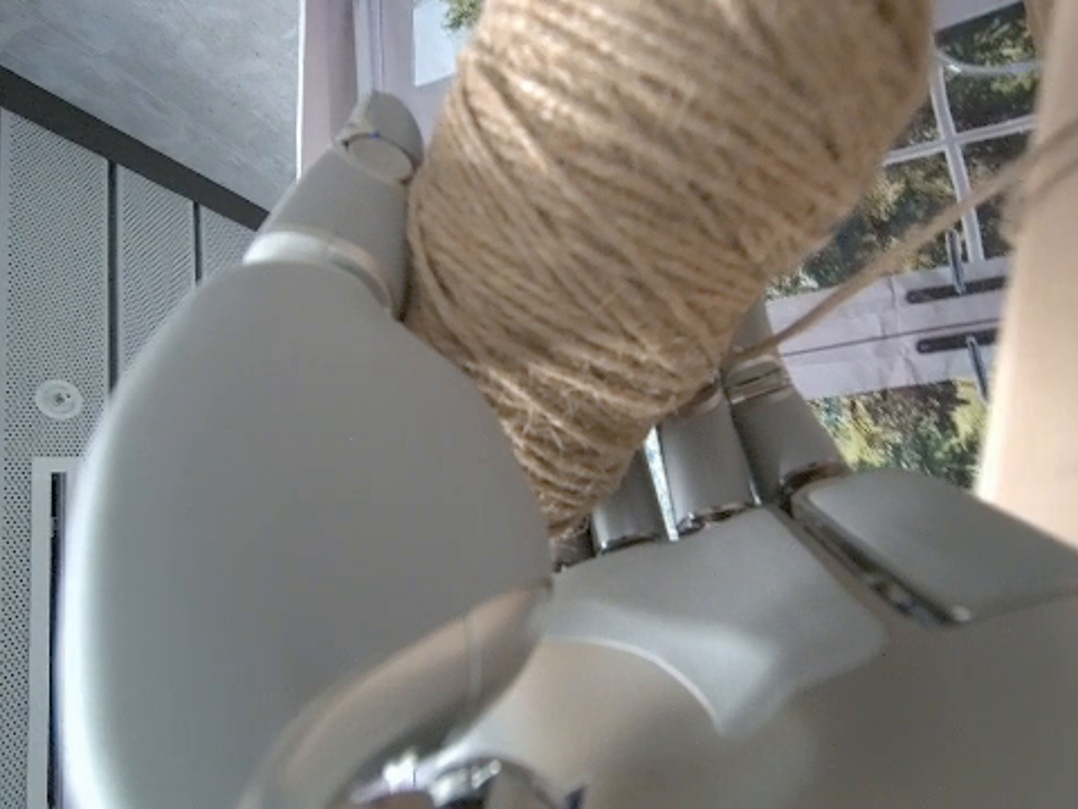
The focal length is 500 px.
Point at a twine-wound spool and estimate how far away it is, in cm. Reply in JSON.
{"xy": [668, 131], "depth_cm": 6.3}
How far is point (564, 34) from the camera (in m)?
0.062
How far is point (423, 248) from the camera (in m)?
0.079
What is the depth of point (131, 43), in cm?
97.1
